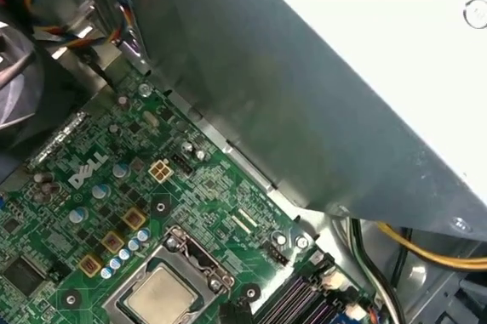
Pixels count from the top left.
If you stretched a string from the chip @ (24,276) straight to the green board @ (215,201), how long would it be? Reply in plain English.
Answer:
In the real scene, the chip @ (24,276) and the green board @ (215,201) are separated by 119 mm, point to point.
Distance of the motherboard @ (130,227) from the lens? Reply in plain English.
Answer:
The motherboard @ (130,227) sits 198 mm from the camera.
How wide should I open the fingers to get around the chip @ (24,276)? Reply in plain English.
Answer:
The physical width of the chip @ (24,276) comes out to 21 mm.
Depth to the green board @ (215,201), please. Reply in plain English.
Answer:
The estimated depth of the green board @ (215,201) from the camera is 205 mm.
Along the viewing direction, how far away is the chip @ (24,276)? Reply in plain English.
Answer:
The chip @ (24,276) lies at roughly 193 mm from the camera.
